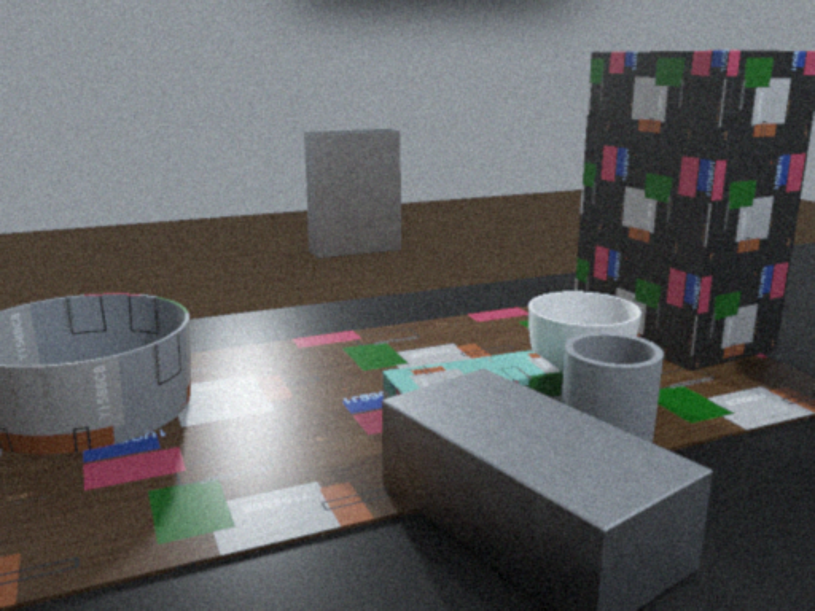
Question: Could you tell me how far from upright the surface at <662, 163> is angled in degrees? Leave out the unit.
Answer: 0

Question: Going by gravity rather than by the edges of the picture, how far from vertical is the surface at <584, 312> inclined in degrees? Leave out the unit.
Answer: 6

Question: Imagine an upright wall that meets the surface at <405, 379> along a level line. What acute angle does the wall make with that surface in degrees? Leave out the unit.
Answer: 89

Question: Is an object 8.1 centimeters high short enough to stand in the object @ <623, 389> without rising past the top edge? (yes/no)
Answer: No

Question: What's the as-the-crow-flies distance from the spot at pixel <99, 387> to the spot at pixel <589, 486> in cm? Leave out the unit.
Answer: 29.0

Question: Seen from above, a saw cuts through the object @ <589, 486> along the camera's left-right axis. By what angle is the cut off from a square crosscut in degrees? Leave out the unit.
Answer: 37

